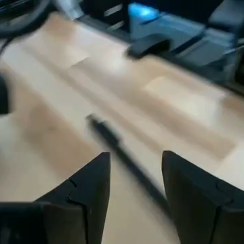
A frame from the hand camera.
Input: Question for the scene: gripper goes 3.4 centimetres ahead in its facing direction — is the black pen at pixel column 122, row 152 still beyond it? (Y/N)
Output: Y.
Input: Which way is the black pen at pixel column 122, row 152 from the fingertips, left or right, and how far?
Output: Left by 0.6 centimetres.
